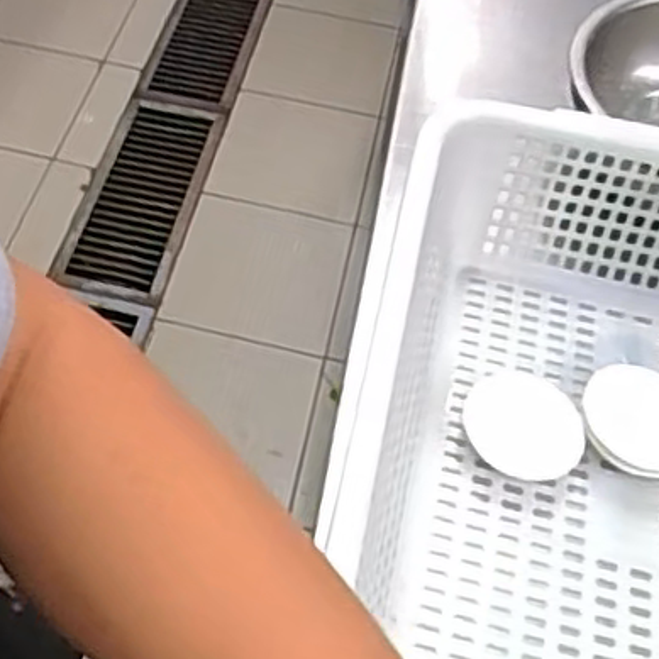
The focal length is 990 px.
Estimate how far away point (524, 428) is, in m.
0.62
